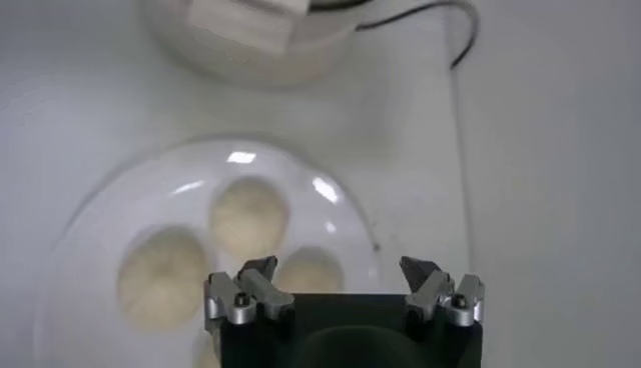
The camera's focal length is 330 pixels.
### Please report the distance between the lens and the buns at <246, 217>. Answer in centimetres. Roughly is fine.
Around 34cm

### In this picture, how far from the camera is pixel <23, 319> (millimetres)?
Around 284mm

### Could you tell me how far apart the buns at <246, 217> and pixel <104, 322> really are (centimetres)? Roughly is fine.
Around 16cm

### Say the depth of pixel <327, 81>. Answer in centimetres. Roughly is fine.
Around 39cm

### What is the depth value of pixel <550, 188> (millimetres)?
Around 454mm

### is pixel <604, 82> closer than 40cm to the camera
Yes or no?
No

